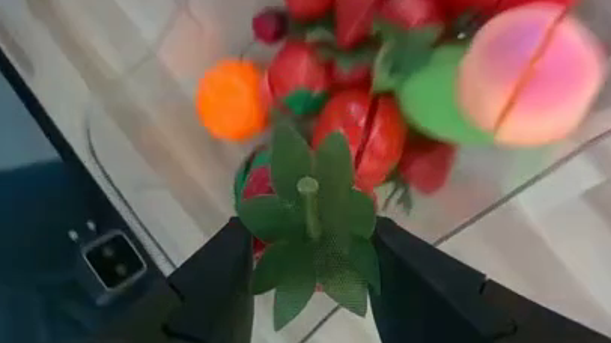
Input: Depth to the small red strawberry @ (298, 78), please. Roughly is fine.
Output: 27 centimetres.
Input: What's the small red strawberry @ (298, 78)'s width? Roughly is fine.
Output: 4 centimetres.
